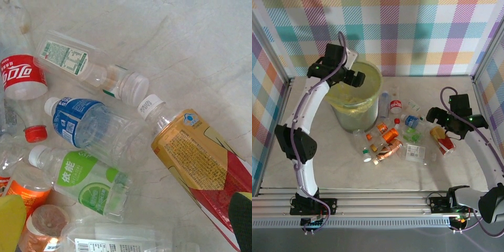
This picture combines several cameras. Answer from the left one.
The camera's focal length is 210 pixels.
aim check on the yellow-and-red bottle at (194, 158), tolerance 0.04 metres

No.

Give the along-axis distance from the fingertip plane to the yellow-and-red bottle at (194, 158).

0.097 metres.

